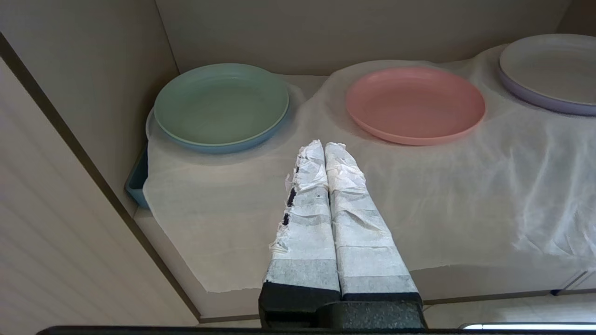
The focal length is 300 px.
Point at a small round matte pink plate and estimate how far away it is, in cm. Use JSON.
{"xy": [415, 105], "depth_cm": 46.9}
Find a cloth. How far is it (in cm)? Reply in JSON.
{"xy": [485, 198], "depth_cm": 42.0}
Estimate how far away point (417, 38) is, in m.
0.620
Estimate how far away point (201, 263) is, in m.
0.489
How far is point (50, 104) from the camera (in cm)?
29.2
